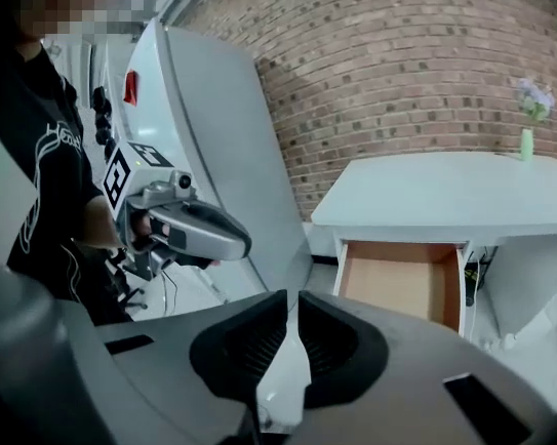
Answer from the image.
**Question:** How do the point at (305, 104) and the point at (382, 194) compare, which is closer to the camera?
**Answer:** the point at (382, 194)

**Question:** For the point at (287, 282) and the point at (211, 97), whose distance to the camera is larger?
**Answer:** the point at (287, 282)

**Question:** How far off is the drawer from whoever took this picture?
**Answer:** 36.7 cm

